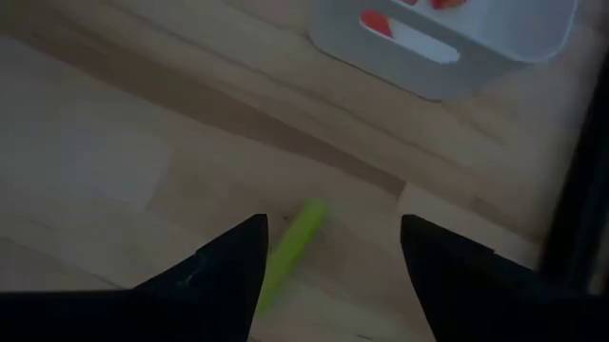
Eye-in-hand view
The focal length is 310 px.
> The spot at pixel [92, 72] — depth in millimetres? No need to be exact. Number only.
201
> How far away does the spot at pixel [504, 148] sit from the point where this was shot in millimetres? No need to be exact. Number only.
230
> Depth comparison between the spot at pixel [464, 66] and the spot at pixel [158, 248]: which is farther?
spot at pixel [158, 248]
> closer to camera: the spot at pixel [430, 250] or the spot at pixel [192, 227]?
spot at pixel [430, 250]
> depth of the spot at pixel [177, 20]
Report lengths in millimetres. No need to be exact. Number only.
211
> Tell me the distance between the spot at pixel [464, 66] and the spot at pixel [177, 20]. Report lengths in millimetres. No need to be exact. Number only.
187
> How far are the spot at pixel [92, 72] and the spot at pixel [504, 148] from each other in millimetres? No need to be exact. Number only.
294
